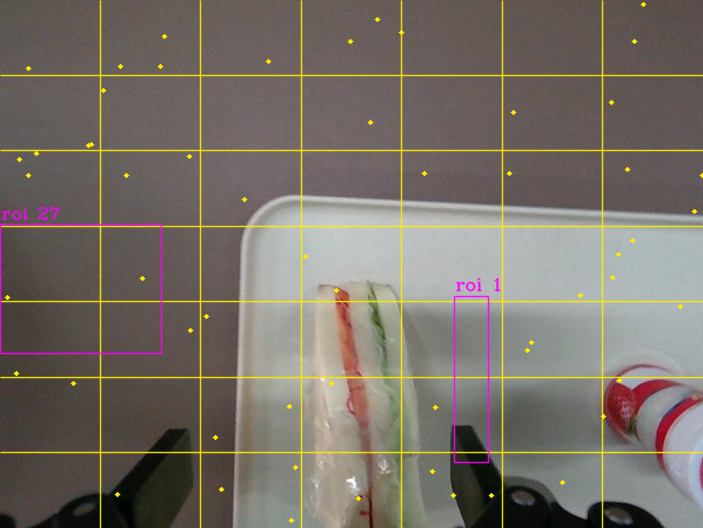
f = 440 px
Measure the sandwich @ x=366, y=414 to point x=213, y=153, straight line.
7.4 inches

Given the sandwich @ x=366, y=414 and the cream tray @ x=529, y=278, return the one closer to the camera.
Going with the sandwich.

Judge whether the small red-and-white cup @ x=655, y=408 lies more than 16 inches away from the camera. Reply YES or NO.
NO

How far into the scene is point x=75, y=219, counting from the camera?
Depth: 11.5 inches.

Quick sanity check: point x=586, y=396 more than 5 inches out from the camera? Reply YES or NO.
YES

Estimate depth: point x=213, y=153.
Point x=213, y=153 sits about 11.2 inches away.

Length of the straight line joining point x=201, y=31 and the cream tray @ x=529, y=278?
10.2 inches or so.

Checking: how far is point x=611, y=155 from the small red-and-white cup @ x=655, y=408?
approx 5.8 inches

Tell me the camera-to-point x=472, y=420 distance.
The camera is 11.0 inches from point x=472, y=420.

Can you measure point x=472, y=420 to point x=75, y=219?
Around 11.5 inches.

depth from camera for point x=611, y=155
The depth is 10.6 inches.

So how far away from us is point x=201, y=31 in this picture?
Somewhere near 11.0 inches.

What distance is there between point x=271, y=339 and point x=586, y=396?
About 8.0 inches.

